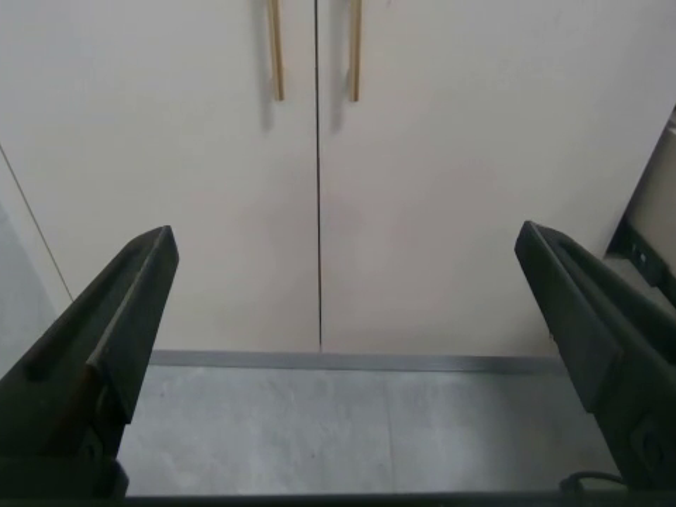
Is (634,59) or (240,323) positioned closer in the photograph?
(634,59)

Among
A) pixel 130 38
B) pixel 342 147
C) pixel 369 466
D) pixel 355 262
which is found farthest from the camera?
pixel 369 466

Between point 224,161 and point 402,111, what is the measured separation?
0.20 m

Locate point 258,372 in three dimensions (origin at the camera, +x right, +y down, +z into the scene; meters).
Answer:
(-0.150, 0.220, 0.855)

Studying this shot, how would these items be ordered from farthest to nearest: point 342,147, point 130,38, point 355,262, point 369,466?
point 369,466
point 355,262
point 342,147
point 130,38

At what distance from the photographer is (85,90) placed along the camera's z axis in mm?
474

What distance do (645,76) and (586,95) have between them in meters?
0.05

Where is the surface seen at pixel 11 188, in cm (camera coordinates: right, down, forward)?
(-39.9, -8.0, 54.6)

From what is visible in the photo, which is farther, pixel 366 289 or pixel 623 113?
pixel 366 289

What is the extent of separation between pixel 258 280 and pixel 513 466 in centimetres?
49.3

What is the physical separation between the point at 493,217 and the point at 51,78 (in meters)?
0.52

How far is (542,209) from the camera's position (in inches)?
22.56

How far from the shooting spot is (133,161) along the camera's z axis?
52.7cm

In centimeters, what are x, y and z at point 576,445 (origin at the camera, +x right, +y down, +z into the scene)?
(38.1, 30.8, 75.7)

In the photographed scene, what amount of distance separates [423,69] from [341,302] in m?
0.34

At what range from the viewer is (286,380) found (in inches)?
33.21

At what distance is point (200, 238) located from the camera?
1.965ft

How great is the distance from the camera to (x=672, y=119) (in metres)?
0.52

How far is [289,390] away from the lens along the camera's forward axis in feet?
2.72

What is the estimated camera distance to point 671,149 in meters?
0.52

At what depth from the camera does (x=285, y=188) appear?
553mm

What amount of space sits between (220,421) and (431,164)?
55.5cm
